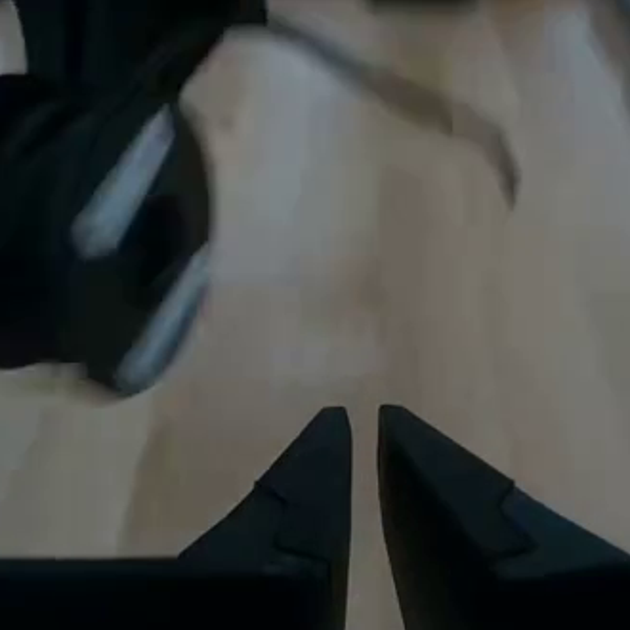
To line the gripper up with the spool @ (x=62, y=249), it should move 6cm left and 3cm up.
